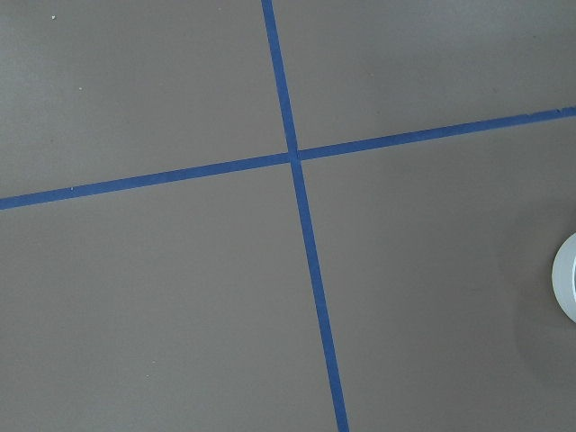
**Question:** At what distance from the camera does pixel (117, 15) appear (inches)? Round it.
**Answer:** 16 in

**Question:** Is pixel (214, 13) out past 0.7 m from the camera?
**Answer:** no

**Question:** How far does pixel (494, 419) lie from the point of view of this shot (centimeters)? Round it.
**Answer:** 39 cm

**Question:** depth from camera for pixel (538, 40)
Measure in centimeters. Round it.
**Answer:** 42 cm

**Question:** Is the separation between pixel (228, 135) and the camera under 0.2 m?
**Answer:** no

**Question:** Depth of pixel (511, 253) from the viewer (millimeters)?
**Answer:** 399 mm

